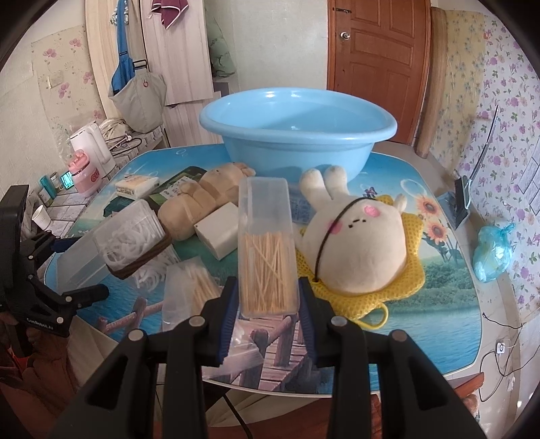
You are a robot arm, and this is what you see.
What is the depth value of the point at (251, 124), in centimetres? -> Approx. 31.4 cm
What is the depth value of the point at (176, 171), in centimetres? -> Approx. 31.4 cm
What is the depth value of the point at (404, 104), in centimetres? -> Approx. 126.1 cm
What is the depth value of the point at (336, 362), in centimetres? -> Approx. 6.1 cm
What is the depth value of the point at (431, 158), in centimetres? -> Approx. 132.2 cm
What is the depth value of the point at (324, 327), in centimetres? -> Approx. 7.6 cm
